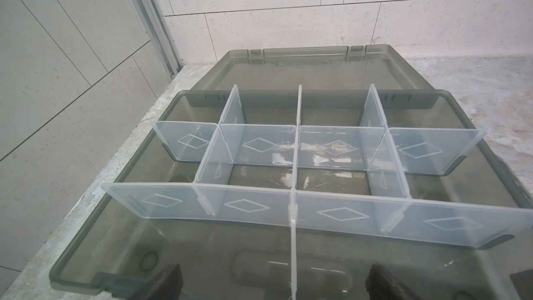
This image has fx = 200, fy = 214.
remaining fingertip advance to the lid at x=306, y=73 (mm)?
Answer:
310 mm.
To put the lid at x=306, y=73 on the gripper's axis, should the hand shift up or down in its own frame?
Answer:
Up.
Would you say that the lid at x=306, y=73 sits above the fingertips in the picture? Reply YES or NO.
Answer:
YES.
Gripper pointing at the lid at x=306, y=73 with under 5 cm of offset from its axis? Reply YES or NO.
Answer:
NO.
